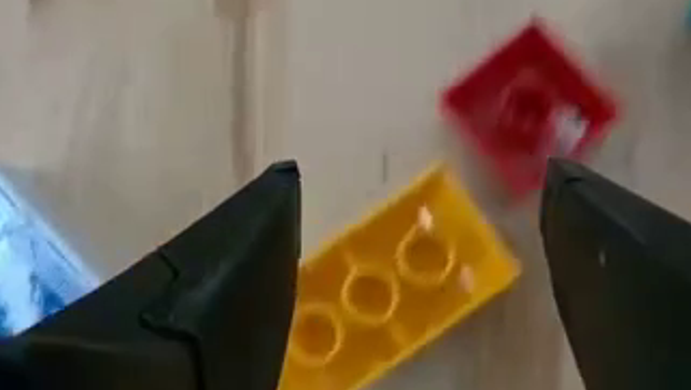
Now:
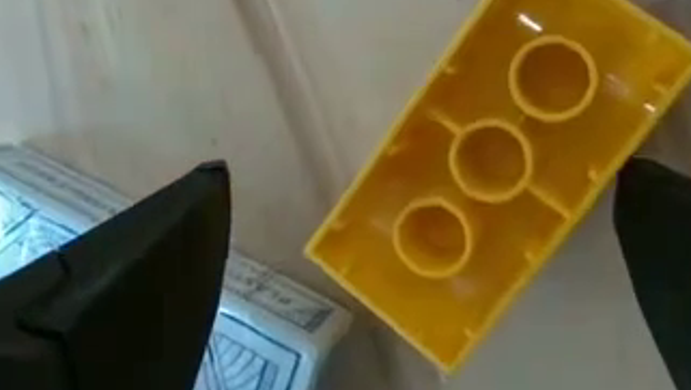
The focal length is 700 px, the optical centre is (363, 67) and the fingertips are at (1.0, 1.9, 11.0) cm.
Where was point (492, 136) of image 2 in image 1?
[375, 281]
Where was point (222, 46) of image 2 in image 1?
[212, 153]
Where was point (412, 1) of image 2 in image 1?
[354, 174]
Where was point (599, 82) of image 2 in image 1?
[452, 271]
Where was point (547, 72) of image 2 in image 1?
[423, 253]
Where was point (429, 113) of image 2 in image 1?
[342, 252]
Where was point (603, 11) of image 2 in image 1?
[471, 226]
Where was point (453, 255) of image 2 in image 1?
[323, 351]
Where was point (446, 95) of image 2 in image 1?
[357, 244]
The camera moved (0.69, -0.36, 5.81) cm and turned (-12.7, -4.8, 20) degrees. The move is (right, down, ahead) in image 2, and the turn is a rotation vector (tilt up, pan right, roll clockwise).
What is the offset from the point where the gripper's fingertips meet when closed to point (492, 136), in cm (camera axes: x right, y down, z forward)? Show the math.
In image 1: (375, 281)
Lens distortion: small
Corrected for the turn = (375, 281) rotated by (12.7, 4.8, -20) degrees = (475, 97)
Disparity in y = 97 - 136 = -39 px
Pixels from centre = 97 - 67 = 30 px
Depth = (focal length * move down - pixels from centre * move ahead) / disparity = (700 * (-0.36) - 30 * 5.81) / (-39) = (-252 - 174.3) / (-39) = -426.3 / (-39) = 10.9 cm
Right of the camera = (x - centre x) * depth / focal length = (492 - 363) * 10.9 / 700 = 2.0 cm
Down from the camera = (y - centre y) * depth / focal length = (136 - 67) * 10.9 / 700 = 1.1 cm
Offset = (right, down, depth) - fingertips = (2.0, 1.1, 10.9) - (1.0, 1.9, 11.0) = (1.0, -0.8, -0.1) cm
Between the fingers? yes
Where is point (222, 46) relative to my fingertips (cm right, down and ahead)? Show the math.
In image 1: (212, 153)
Lens distortion: small
Corrected for the turn = (212, 153) rotated by (12.7, 4.8, -20) degrees = (284, 36)
Disparity in x = 284 - 222 = 62 px
Pixels from centre = 284 - 363 = -79 px
Depth = (focal length * move right - pixels from centre * move ahead) / disparity = (700 * 0.69 - (-79) * 5.81) / 62 = (483 - (-458.99)) / 62 = 941.99 / 62 = 15.2 cm
Right of the camera = (x - centre x) * depth / focal length = (222 - 363) * 15.2 / 700 = -3.1 cm
Down from the camera = (y - centre y) * depth / focal length = (46 - 67) * 15.2 / 700 = -0.5 cm
Offset = (right, down, depth) - fingertips = (-3.1, -0.5, 15.2) - (1.0, 1.9, 11.0) = (-4.1, -2.4, 4.2) cm
Between the fingers? no
